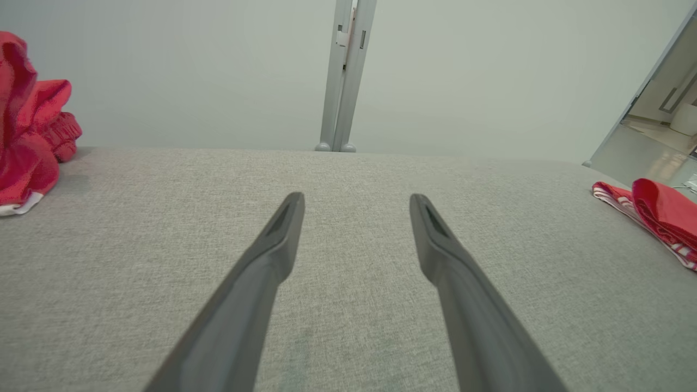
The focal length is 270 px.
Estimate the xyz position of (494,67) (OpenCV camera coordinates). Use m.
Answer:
(0.373, -0.306, 0.667)

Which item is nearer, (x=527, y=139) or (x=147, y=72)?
(x=147, y=72)

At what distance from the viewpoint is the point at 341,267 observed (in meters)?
0.193

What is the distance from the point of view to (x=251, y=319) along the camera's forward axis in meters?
0.063

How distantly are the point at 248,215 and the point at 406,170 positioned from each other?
20.9 centimetres

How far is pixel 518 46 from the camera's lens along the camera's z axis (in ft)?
2.130

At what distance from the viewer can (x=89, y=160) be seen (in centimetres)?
26.1

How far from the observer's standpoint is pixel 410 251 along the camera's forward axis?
0.713 feet

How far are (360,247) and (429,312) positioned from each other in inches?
2.67

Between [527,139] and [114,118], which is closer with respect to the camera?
[114,118]

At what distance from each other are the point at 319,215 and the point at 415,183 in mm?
135

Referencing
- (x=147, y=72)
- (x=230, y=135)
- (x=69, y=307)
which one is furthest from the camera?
(x=230, y=135)

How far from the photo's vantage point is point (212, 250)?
0.187m

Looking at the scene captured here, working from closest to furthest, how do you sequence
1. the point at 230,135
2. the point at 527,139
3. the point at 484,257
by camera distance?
1. the point at 484,257
2. the point at 230,135
3. the point at 527,139

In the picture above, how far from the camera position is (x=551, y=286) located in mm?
213

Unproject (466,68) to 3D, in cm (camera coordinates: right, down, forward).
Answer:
(29.5, -29.3, 65.1)

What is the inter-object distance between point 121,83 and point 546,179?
0.768m

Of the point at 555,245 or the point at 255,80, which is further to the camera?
the point at 255,80

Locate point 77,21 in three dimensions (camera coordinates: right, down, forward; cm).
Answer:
(-45.7, -28.0, 41.8)

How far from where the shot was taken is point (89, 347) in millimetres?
126

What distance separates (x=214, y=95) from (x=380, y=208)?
46.9 cm

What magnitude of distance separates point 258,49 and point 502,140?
730 mm

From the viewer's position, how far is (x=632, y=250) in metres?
0.283
